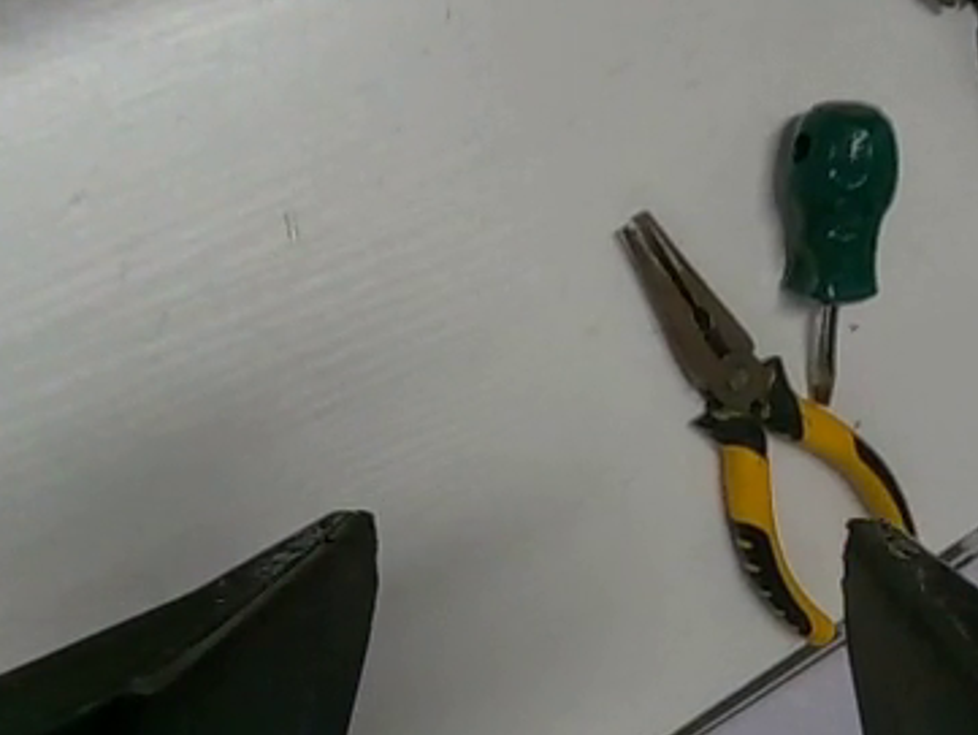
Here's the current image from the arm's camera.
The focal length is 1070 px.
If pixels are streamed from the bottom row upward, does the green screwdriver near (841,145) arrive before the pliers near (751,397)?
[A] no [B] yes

[A] no

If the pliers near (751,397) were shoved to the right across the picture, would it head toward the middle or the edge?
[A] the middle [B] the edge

[B] the edge

